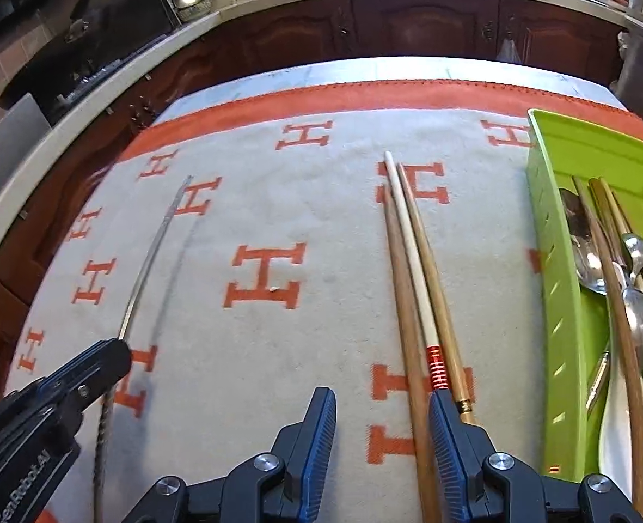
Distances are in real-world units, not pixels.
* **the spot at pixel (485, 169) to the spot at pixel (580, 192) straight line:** 0.073 m
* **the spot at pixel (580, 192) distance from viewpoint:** 0.148 m
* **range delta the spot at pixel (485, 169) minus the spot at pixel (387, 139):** -0.042 m
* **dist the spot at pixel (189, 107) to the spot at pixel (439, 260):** 0.446 m
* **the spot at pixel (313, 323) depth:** 0.165 m
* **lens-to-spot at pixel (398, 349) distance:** 0.146 m
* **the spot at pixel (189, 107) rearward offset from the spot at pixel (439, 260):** 0.268 m
